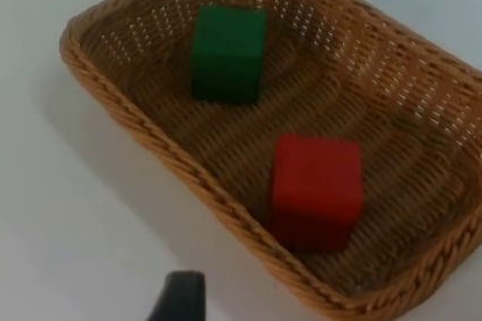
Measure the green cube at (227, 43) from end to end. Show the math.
True size ≈ 6.8 cm
Edges: (223, 101), (231, 7)
Size in the image = √((231 - 223)² + (101 - 7)²) = 94 px
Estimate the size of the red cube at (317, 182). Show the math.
True size ≈ 6.8 cm
Edges: (314, 250), (320, 139)
Size in the image = √((320 - 314)² + (250 - 139)²) = 111 px
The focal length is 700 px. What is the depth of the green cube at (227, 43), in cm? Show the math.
Distance = focal length · true size / size in the image = 700 · 6.8 / 94 = 50.6 cm
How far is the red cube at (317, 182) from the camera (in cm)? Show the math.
Distance = focal length · true size / size in the image = 700 · 6.8 / 111 = 42.9 cm
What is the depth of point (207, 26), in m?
0.492
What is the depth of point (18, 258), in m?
0.448
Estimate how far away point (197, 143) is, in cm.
49.1
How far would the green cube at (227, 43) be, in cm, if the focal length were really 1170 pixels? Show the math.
Distance = focal length · true size / size in the image = 1170 · 6.8 / 94 = 84.6 cm
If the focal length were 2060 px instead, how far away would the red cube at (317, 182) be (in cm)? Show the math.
Distance = focal length · true size / size in the image = 2060 · 6.8 / 111 = 126.2 cm
